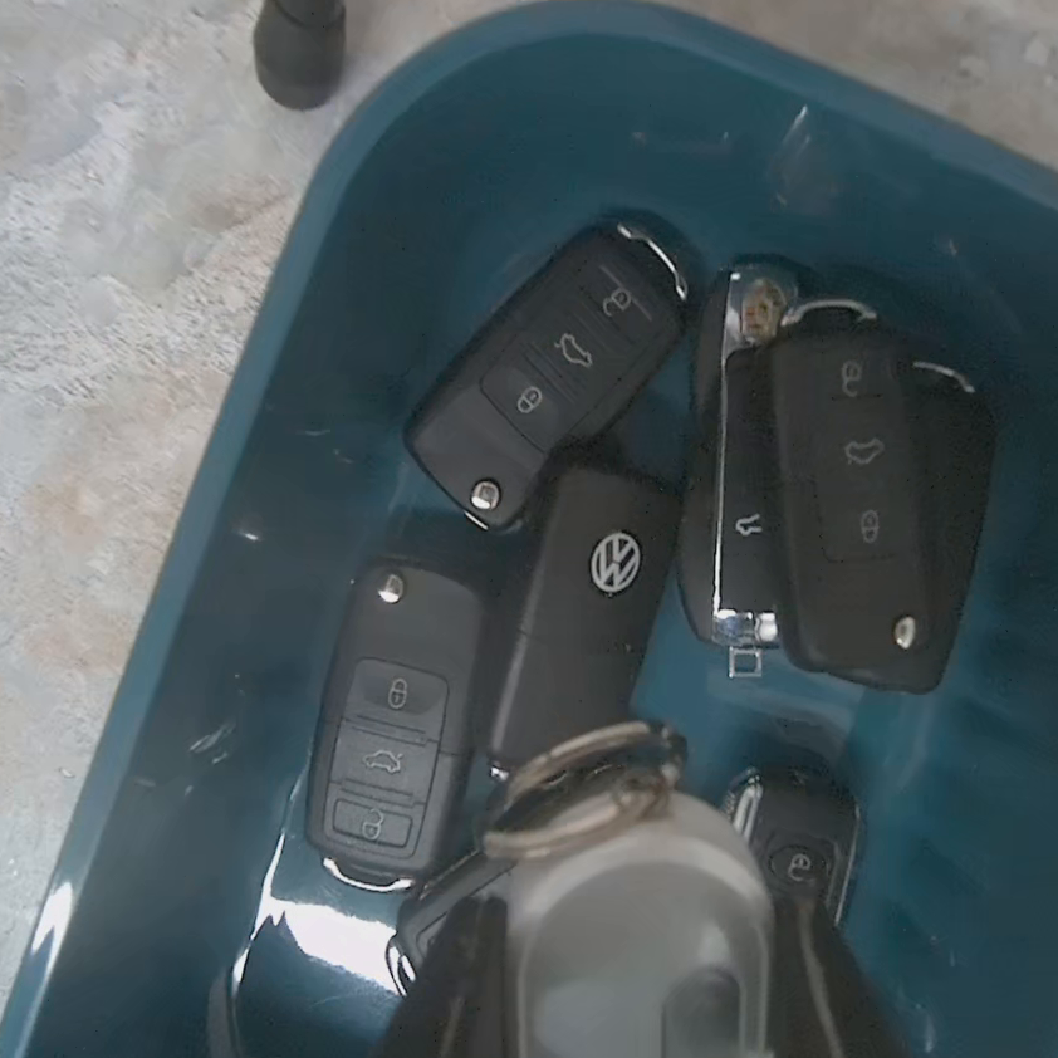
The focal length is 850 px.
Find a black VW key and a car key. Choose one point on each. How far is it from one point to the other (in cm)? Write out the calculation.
Black VW key: pixel (605, 547), depth ≈ 18.1 cm
Car key: pixel (579, 337), depth ≈ 18.6 cm
Offset across the image ≈ 4.3 cm
Depth offset = 18.6 - 18.1 = 0.5 cm
Total distance = √(offset across the image² + depth offset²) = √(4.3² + 0.5²) = 4.3 cm
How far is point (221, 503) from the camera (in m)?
0.14
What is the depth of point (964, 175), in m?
0.14
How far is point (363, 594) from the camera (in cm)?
18.6
